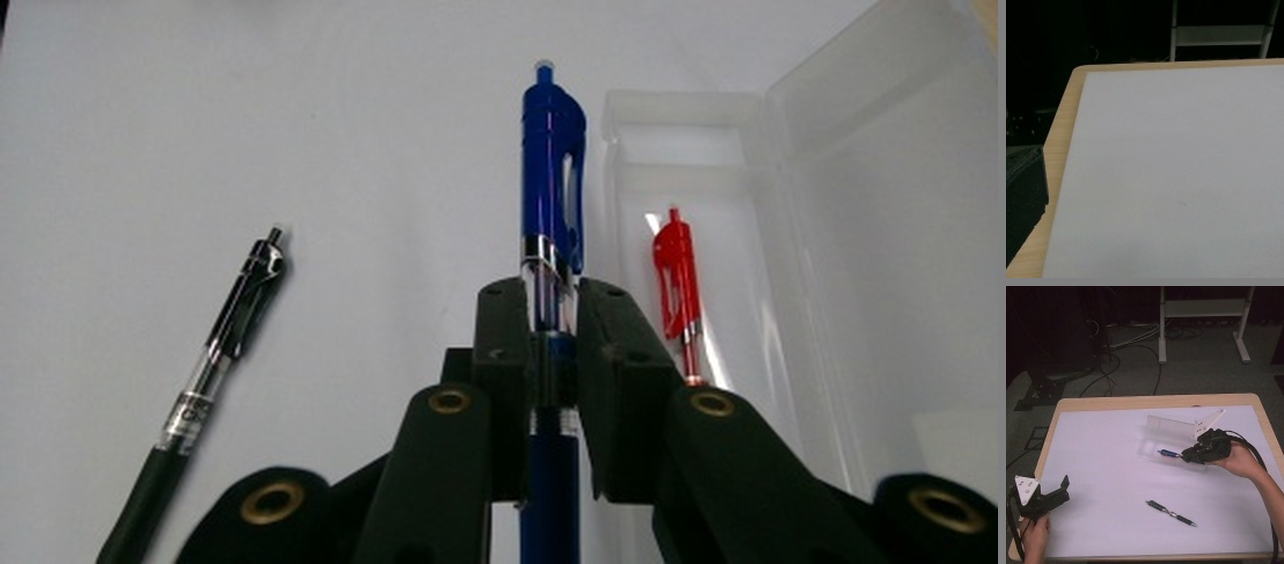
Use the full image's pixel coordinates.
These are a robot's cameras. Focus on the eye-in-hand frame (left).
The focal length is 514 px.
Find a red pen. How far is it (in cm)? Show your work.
Position in the image: (677, 275)
Edge pixels: (661, 300), (697, 294)
Size in the image = sqrt((697 - 661)^2 + (300 - 294)^2) = 36 px
True size ≈ 1.4 cm
Depth = focal length * true size / size in the image = 514 * 1.4 / 36 = 20.0 cm
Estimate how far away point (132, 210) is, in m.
0.235
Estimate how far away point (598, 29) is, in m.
0.279
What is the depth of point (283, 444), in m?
0.190
